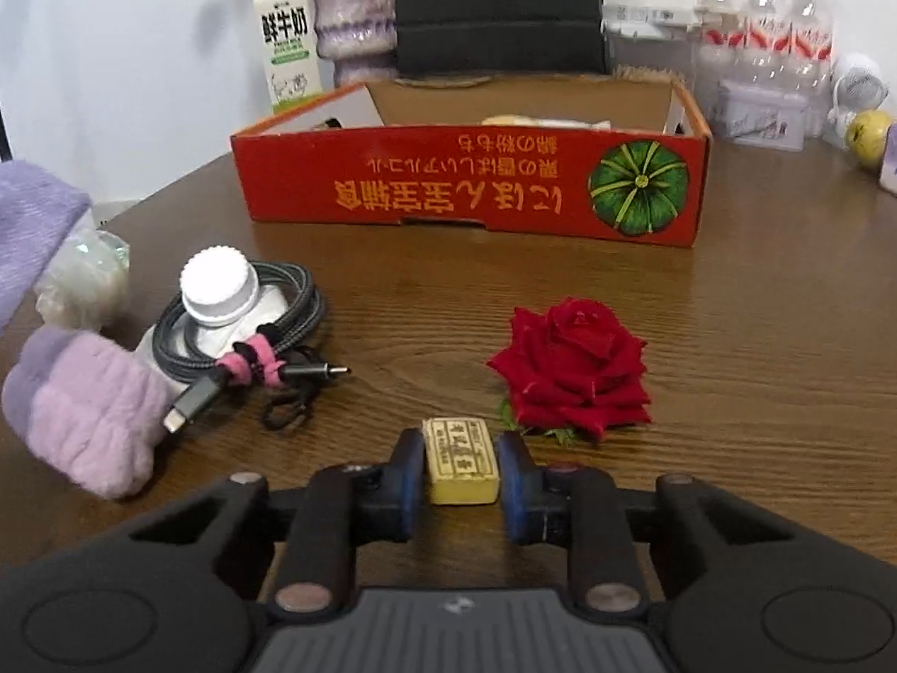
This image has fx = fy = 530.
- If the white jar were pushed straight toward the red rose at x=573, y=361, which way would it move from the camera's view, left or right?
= right
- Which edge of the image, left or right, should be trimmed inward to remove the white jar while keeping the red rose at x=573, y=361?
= left
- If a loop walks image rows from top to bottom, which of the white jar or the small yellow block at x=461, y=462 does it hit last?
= the small yellow block
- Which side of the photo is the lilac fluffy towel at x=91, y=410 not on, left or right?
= right
